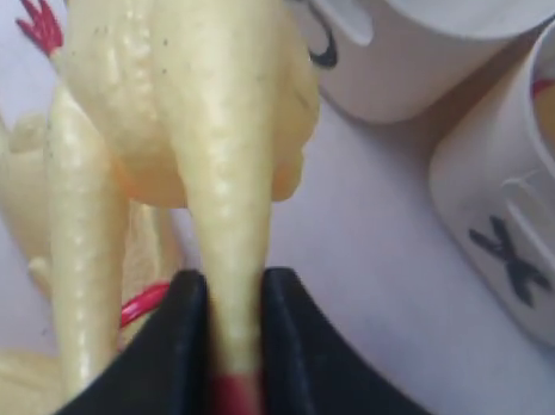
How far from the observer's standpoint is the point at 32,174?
0.980ft

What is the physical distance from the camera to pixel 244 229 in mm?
118

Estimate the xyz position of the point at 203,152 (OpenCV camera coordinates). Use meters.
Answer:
(-0.016, -0.012, 0.124)

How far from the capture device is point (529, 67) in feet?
0.876

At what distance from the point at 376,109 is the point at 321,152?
48 mm

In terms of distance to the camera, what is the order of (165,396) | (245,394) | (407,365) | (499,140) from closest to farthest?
(165,396) → (245,394) → (499,140) → (407,365)

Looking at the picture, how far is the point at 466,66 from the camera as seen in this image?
296 mm

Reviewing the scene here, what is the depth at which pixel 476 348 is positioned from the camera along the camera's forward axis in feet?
1.262

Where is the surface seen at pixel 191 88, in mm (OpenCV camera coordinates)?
(-19, -26, 127)

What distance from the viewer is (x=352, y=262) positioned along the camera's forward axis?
0.386m

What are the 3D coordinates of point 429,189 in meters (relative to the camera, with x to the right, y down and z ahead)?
(0.101, -0.013, 0.402)

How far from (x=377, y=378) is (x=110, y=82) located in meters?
0.095

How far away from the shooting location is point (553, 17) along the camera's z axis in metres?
0.272

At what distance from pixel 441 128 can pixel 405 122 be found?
0.97 inches

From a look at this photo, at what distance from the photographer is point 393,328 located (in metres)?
0.381

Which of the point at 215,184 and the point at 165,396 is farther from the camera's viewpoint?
the point at 215,184

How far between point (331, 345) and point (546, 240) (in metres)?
0.252

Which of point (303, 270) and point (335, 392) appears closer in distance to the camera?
point (335, 392)

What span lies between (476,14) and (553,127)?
4.23 inches

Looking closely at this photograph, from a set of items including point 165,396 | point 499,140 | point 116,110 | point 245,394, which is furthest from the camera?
point 499,140

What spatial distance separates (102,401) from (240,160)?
61 millimetres

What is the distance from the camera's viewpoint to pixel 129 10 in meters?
0.139

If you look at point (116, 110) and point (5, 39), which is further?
point (5, 39)
